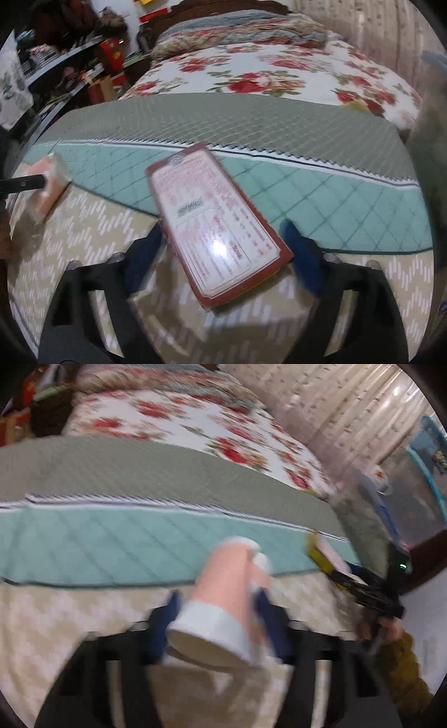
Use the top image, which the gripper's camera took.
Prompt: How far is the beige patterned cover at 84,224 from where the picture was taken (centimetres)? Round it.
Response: 14 cm

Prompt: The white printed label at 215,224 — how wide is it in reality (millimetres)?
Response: 52 mm

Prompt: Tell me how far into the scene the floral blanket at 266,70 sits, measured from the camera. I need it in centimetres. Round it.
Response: 51 cm

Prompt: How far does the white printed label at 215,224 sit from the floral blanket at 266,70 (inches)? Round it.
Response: 23 in

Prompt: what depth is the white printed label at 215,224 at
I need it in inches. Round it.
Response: 4 in

